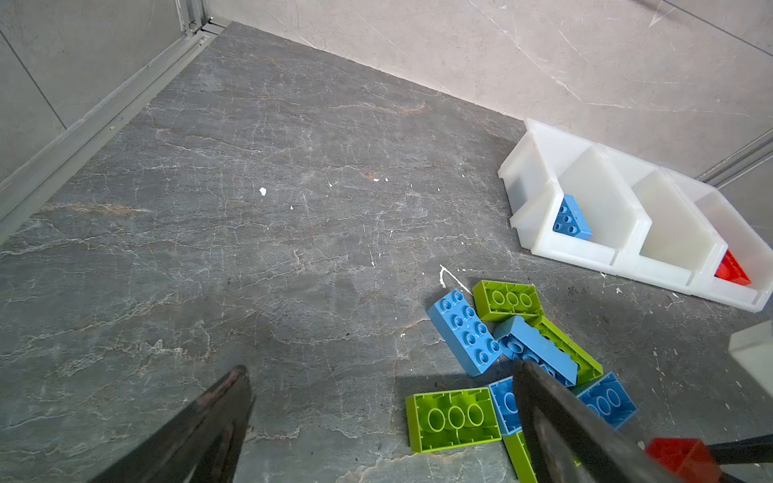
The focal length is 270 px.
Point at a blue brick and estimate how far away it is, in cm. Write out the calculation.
Pixel: (465, 333)
Edges: (448, 345), (481, 321)
Apparent size = √((481 − 448)² + (345 − 321)²) = 41 px
Physical size ≈ 3.6 cm
Depth = focal length × physical size / apparent size = 270 × 3.6 / 41 = 23.7 cm
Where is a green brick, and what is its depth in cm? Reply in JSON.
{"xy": [503, 299], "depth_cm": 26.5}
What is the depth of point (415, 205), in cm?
33.3
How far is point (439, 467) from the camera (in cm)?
19.3
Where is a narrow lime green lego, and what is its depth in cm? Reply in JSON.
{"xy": [452, 418], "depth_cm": 20.0}
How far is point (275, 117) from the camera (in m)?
0.350
